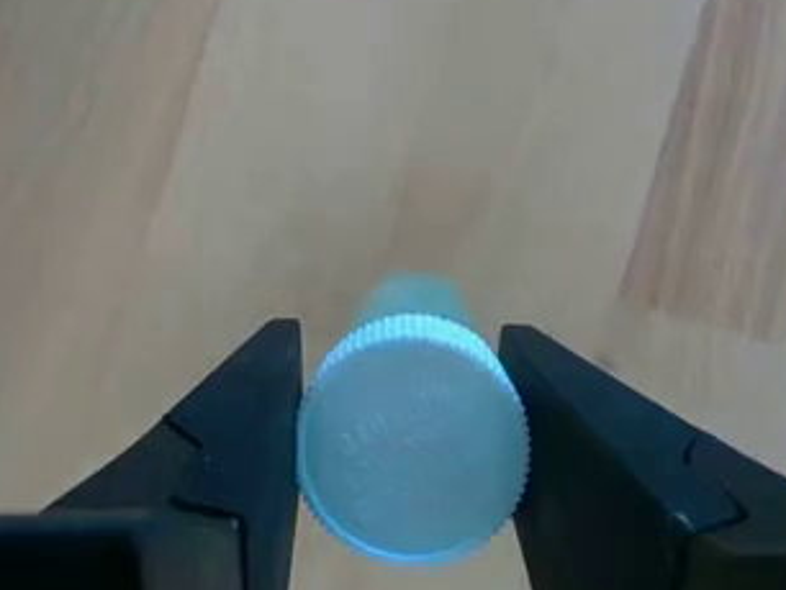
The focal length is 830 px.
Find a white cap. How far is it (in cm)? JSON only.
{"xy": [414, 447], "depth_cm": 8.6}
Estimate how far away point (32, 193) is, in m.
0.166
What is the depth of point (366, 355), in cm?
8.7
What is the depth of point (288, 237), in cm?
16.5
